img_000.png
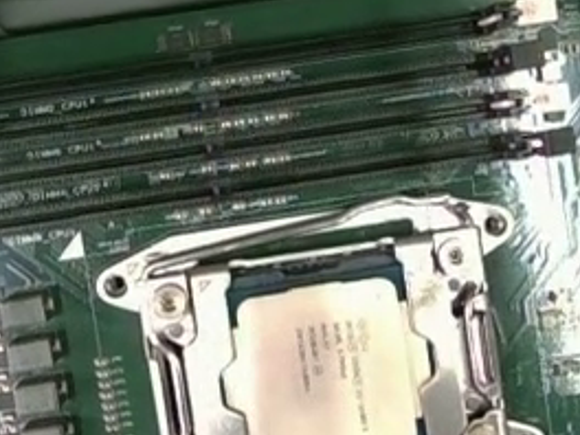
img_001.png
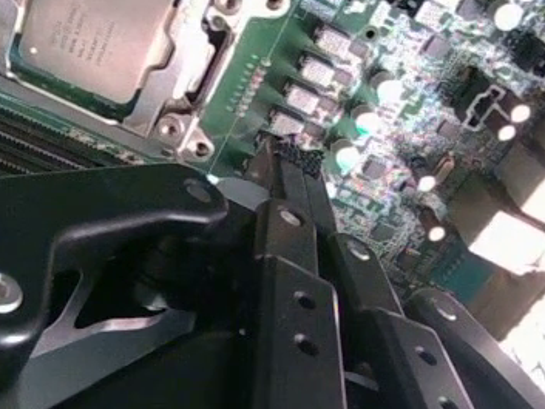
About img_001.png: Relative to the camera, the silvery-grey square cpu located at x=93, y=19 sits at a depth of 7.2 inches.
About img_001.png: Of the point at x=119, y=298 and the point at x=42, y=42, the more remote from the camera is the point at x=42, y=42.
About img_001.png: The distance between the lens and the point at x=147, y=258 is 4.1 inches.
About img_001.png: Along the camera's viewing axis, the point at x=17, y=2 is 7.1 inches out.
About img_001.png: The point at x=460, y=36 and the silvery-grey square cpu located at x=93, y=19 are 4.5 inches apart.
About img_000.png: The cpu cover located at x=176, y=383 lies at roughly 8.2 inches from the camera.
